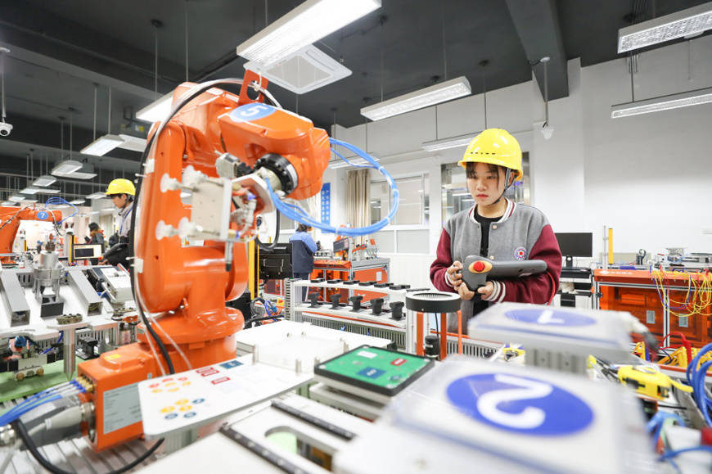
Question: If you measured straight from the worker in yellow helmet at (496, 230) to pixel (209, 191) with a ruler, what would you get? I need it in meters.
Answer: Around 1.27 metres, point to point.

Question: Under 0.6 metres from the camera, pixel (150, 255)? Return a boolean.
Answer: False

Question: How far are the yellow hard hat at (494, 151) and pixel (150, 255) from each other? I need it in meters.
Answer: Close to 1.36 metres.

Question: Depth estimate for the worker in yellow helmet at (496, 230), please. I need it in meters.
Answer: The depth is 1.74 metres.

Question: Is pixel (209, 191) nearer the camera than the yellow hard hat at (494, 151) is? Return a boolean.
Answer: True

